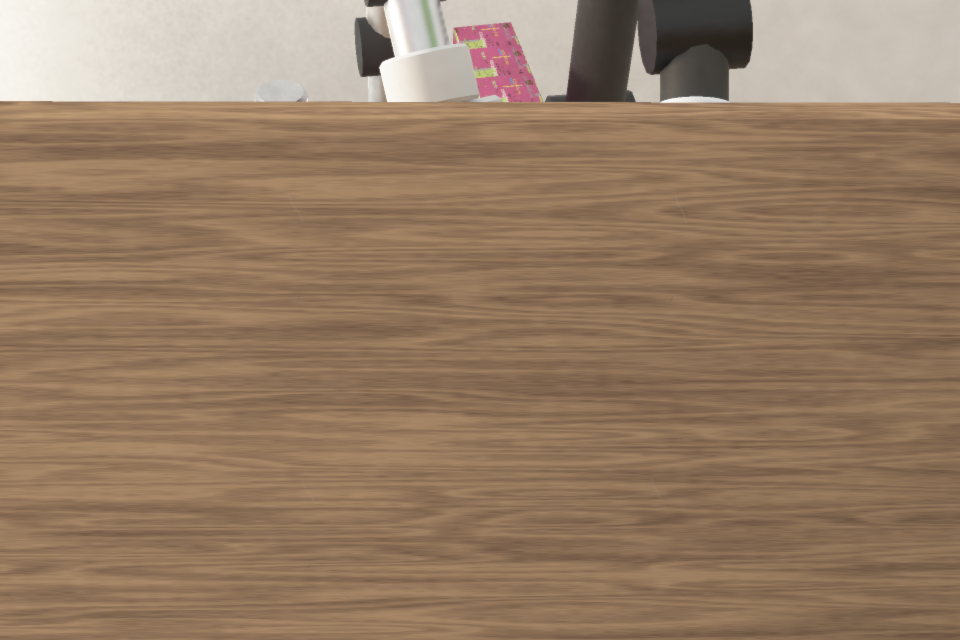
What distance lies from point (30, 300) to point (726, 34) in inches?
25.97

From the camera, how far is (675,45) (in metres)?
1.94

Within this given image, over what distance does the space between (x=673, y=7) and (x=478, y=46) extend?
0.34 metres

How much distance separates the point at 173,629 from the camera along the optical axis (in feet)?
5.94

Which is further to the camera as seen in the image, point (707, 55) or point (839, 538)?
point (707, 55)

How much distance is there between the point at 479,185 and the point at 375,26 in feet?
2.38

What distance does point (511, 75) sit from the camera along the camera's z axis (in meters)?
2.19

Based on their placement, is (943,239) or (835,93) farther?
(835,93)

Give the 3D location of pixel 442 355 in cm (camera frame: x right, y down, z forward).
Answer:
(-2.7, 2.5, 164.0)

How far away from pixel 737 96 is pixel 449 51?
100.4cm

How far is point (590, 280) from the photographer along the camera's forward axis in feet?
5.25

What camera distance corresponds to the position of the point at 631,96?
229.1 cm

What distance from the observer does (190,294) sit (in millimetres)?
1601

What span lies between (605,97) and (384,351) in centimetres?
66.4

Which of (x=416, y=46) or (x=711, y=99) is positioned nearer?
(x=416, y=46)

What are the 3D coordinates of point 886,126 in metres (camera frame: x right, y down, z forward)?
(0.268, -0.128, 1.525)

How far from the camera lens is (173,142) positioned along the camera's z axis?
1.52 m

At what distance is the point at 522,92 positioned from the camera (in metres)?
2.17

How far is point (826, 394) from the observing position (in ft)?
5.48

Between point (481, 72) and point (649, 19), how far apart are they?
28.0 cm

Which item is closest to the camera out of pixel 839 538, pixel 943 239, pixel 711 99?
pixel 943 239

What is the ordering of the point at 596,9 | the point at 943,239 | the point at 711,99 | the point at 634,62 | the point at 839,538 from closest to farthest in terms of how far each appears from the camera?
the point at 943,239
the point at 839,538
the point at 711,99
the point at 596,9
the point at 634,62

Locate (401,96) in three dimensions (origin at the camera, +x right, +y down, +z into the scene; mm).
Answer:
(-61, -175, 1808)
